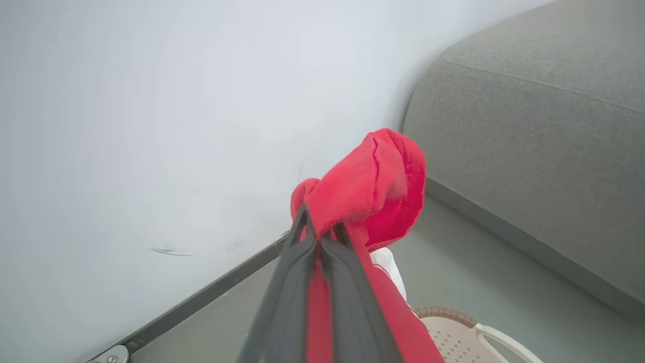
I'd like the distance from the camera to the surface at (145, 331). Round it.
43cm
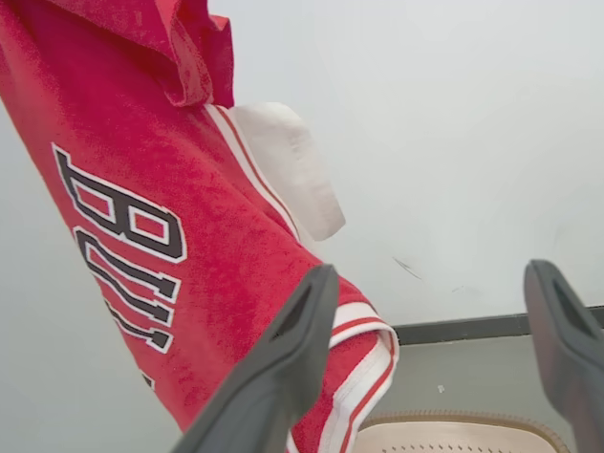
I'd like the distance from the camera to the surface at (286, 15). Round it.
63cm
